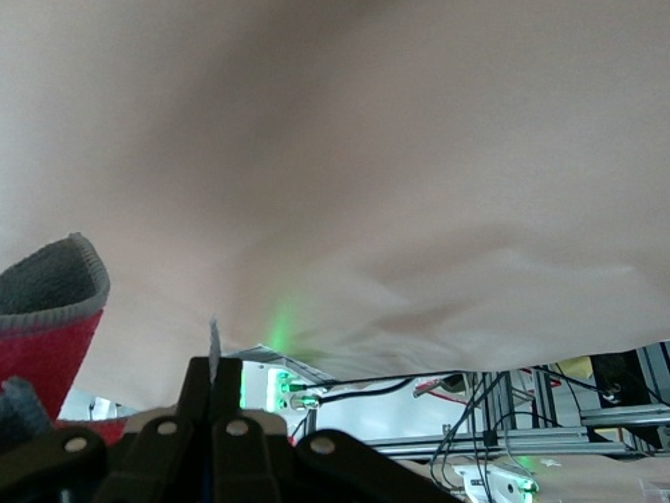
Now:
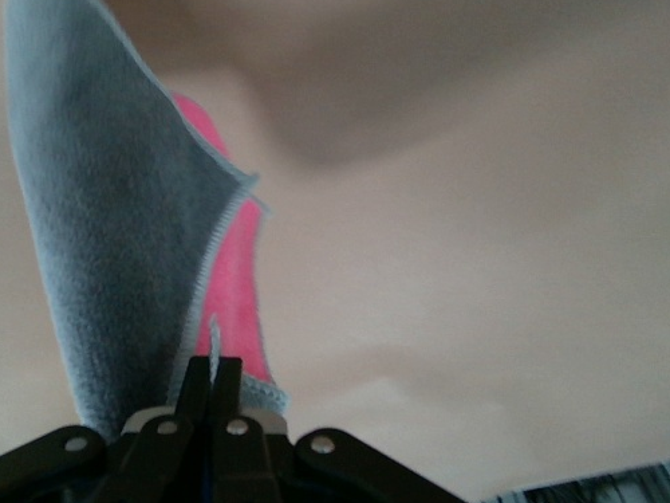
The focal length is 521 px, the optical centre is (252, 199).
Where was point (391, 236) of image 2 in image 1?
[479, 130]
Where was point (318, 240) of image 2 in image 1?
[409, 141]
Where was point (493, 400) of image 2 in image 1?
[620, 261]
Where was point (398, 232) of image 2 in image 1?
[484, 126]
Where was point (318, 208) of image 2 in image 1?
[402, 116]
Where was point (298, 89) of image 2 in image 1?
[360, 22]
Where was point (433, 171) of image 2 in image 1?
[507, 68]
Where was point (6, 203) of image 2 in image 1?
[153, 145]
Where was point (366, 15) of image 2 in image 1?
out of view
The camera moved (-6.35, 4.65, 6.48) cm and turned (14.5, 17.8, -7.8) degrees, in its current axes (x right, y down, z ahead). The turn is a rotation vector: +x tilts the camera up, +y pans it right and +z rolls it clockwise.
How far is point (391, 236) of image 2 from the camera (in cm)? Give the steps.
Same point in image 1: (479, 130)
Lens distortion: small
With the camera's turn undone = (479, 130) rotated by (-14.5, -17.8, 7.8) degrees = (303, 282)
Disparity in x = 303 - 391 = -88 px
Pixels from centre = 303 - 252 = 51 px
Depth = (focal length * move right - pixels from centre * move ahead) / disparity = (521 * (-6.35) - 51 * 6.48) / (-88) = (-3308.35 - 330.48) / (-88) = -3638.83 / (-88) = 41.4 cm
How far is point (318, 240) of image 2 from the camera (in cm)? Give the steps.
Same point in image 1: (409, 141)
Lens distortion: small
With the camera's turn undone = (409, 141) rotated by (-14.5, -17.8, 7.8) degrees = (240, 284)
Disparity in x = 240 - 318 = -78 px
Pixels from centre = 240 - 252 = -12 px
Depth = (focal length * move right - pixels from centre * move ahead) / disparity = (521 * (-6.35) - (-12) * 6.48) / (-78) = (-3308.35 - (-77.76)) / (-78) = -3230.59 / (-78) = 41.4 cm
